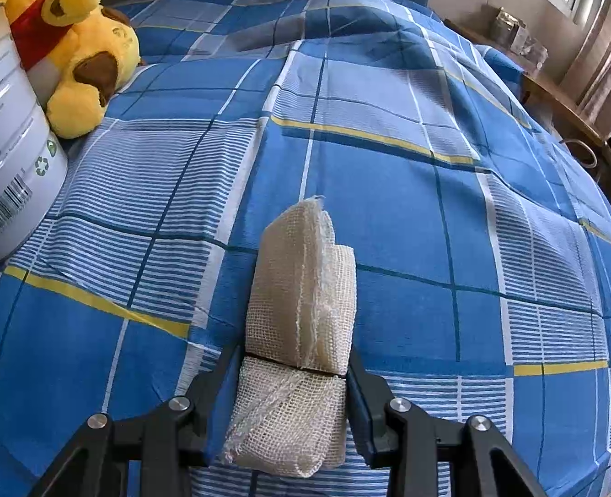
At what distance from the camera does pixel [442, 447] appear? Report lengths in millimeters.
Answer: 60 mm
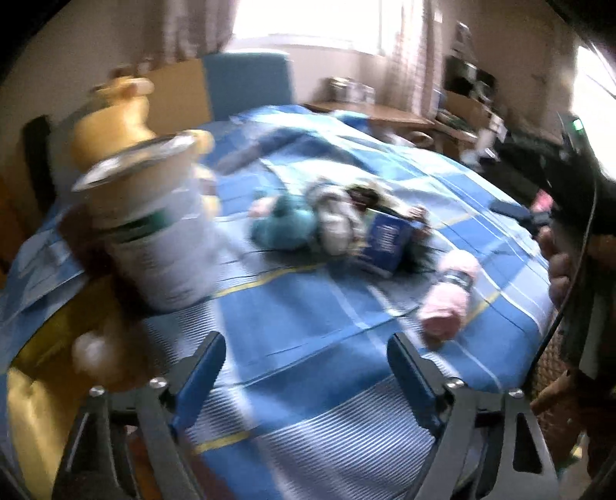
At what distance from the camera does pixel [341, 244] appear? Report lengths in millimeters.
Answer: 273 mm
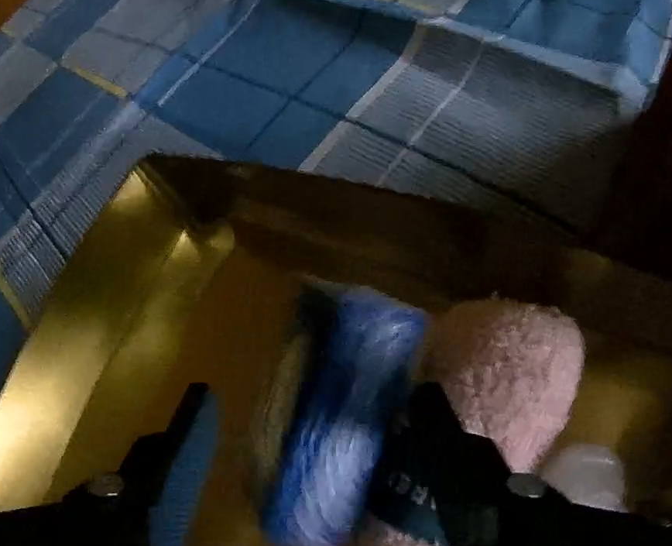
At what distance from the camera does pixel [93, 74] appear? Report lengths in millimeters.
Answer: 341 mm
